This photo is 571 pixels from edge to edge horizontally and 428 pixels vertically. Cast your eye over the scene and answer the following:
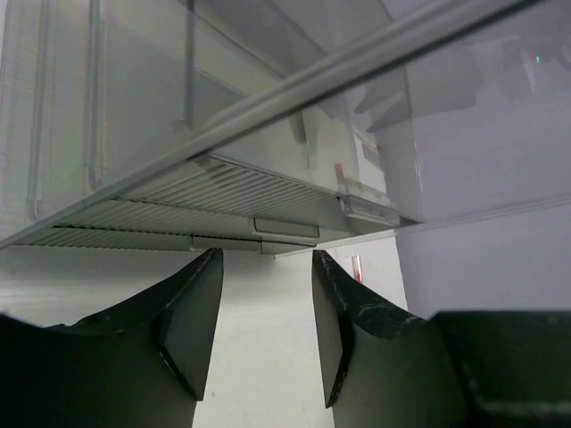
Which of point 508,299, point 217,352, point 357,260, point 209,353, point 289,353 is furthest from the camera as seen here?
point 508,299

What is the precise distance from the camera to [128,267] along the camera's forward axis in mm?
237

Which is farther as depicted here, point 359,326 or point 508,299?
point 508,299

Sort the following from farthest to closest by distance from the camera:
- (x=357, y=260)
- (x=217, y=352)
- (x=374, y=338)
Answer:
(x=357, y=260), (x=217, y=352), (x=374, y=338)

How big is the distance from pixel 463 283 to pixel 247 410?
55.1cm

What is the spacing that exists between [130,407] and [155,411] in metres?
0.012

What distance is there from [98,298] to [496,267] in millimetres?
683

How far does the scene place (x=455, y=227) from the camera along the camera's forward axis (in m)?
0.707

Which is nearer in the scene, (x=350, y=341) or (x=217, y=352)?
(x=350, y=341)

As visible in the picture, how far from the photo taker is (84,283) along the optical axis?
0.212 metres

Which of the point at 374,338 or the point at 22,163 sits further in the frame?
the point at 22,163

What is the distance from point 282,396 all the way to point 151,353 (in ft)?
0.990

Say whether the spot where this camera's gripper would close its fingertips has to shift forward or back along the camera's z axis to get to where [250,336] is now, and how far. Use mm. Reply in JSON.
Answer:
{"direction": "forward", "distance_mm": 168}

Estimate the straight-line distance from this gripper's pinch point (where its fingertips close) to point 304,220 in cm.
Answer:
6.8

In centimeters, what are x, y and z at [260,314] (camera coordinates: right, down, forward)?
(-1.7, 9.3, 33.6)

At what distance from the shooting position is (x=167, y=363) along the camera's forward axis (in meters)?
0.081

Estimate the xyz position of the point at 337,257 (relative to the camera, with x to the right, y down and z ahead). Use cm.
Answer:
(8.3, 5.6, 49.1)

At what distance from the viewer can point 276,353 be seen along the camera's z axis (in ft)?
1.118

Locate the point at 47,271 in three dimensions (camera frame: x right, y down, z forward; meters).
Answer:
(-0.131, 0.031, 0.197)

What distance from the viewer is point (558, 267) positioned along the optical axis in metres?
0.598

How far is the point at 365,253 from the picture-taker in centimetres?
57.3

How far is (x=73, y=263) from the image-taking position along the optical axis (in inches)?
8.25

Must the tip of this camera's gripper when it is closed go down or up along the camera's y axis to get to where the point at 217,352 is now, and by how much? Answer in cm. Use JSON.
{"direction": "down", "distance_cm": 9.3}

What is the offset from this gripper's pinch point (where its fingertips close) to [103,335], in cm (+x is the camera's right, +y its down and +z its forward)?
(-2.1, 0.1, -9.6)

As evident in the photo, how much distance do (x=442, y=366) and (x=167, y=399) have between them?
0.218 ft

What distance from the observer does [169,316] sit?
0.082 meters

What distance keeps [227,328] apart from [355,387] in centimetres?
24.6
